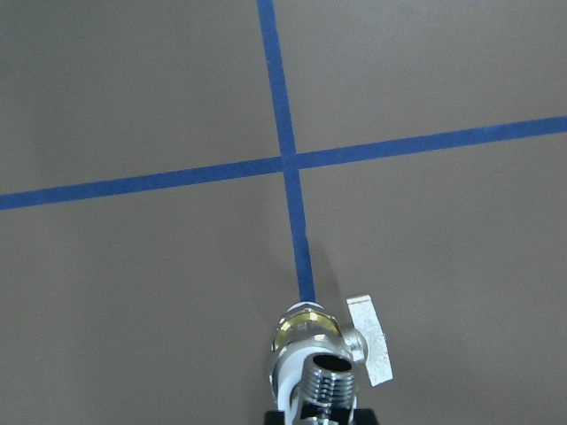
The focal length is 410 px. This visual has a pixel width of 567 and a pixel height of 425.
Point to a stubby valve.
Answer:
[308,332]

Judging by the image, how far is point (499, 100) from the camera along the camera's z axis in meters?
0.254

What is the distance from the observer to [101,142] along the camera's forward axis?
0.267 meters

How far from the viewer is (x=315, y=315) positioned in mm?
239

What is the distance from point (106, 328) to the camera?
0.271 metres

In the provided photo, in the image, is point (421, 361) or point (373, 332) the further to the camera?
point (421, 361)

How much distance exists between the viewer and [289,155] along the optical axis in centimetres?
26.1

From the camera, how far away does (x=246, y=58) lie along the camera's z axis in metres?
0.260

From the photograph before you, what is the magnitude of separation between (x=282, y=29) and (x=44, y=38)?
0.510ft

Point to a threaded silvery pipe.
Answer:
(329, 382)

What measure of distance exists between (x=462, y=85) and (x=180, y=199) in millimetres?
193

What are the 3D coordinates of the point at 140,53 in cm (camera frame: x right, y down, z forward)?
(-9.2, -10.2, 26.4)

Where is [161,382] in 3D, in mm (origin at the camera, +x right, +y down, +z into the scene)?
(-81, 114, 271)

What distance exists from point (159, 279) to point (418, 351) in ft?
0.572

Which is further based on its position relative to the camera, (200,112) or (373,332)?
(200,112)

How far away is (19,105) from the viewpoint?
0.881ft

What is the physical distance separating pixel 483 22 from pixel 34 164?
0.988ft

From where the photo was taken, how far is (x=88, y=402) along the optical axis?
27.4cm
